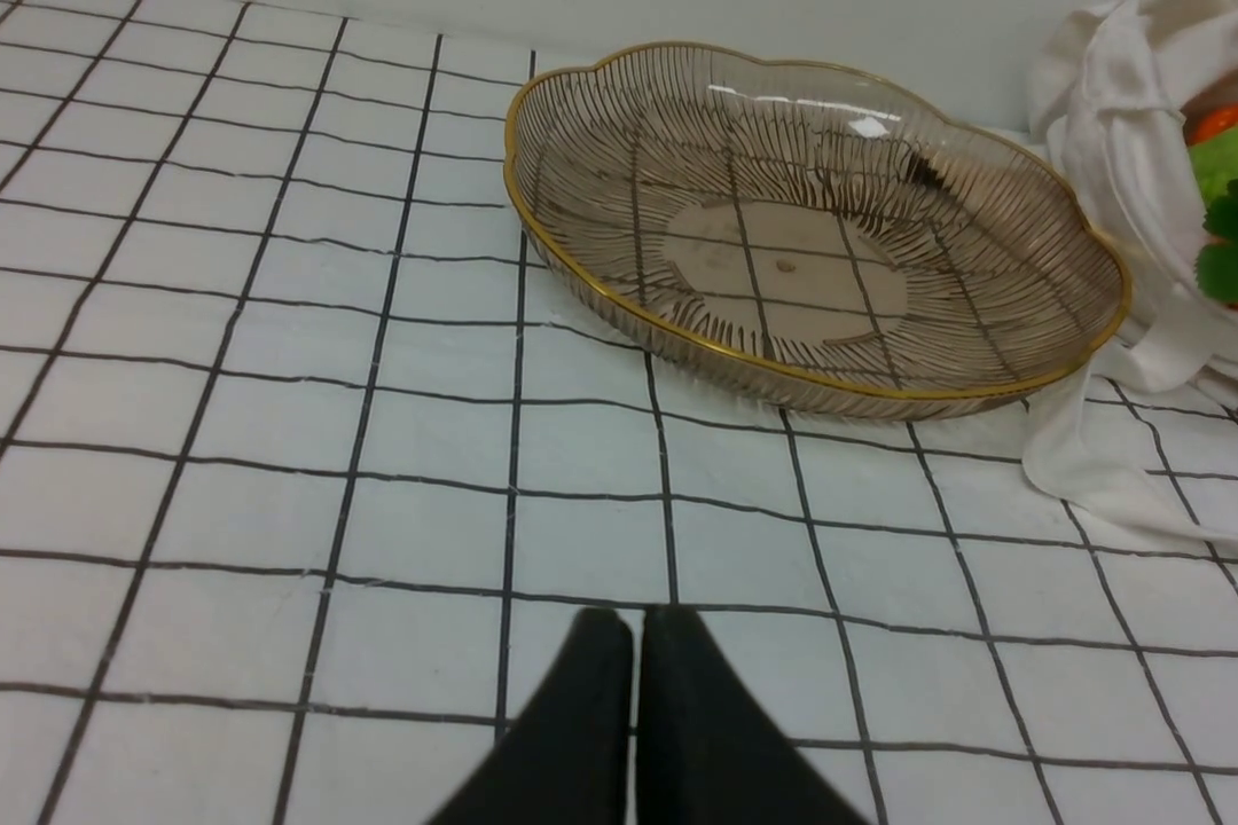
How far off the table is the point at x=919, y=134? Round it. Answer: 3 centimetres.
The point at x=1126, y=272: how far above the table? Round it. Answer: 4 centimetres.
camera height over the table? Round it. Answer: 22 centimetres.
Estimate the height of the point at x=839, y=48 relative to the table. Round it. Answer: 3 centimetres.
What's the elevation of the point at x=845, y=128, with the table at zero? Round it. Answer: 2 centimetres.
